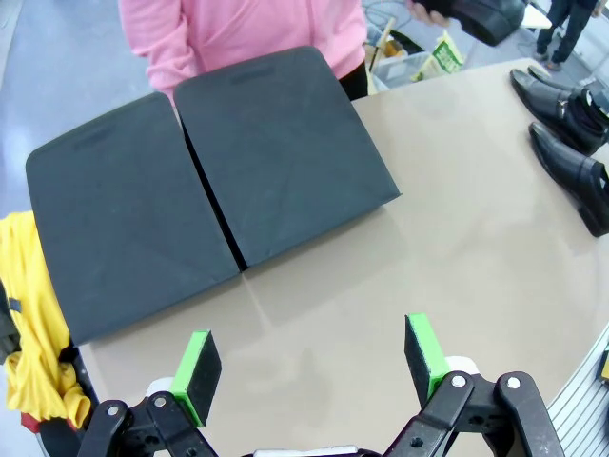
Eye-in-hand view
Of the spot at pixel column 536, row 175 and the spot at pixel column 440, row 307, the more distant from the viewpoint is the spot at pixel column 536, row 175.
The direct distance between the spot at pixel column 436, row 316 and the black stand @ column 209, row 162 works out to 348 mm.
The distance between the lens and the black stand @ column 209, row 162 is 385 mm.
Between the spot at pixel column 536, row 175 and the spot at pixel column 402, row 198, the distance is 310 mm.
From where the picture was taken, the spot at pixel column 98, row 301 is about 329 mm away.
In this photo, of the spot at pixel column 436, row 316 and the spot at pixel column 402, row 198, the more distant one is the spot at pixel column 402, row 198.
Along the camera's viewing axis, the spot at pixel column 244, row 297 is 420 mm out.
